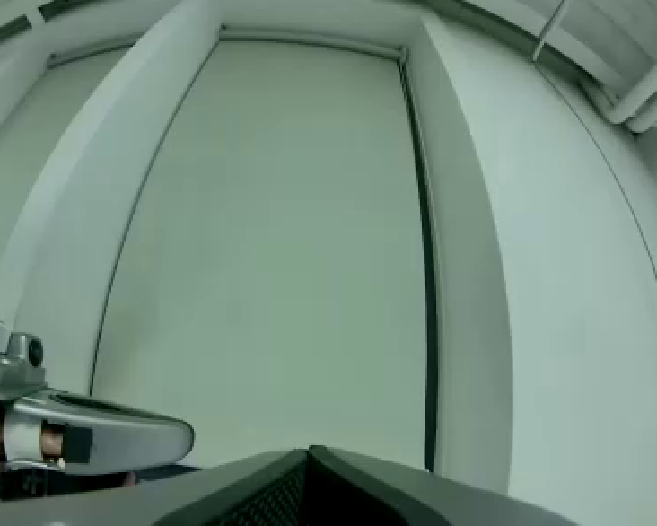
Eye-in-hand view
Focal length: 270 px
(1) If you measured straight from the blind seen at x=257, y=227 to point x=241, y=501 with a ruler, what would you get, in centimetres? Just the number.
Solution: 58.3
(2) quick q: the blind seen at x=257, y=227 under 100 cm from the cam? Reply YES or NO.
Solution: YES
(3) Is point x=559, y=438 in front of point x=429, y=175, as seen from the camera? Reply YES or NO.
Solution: YES
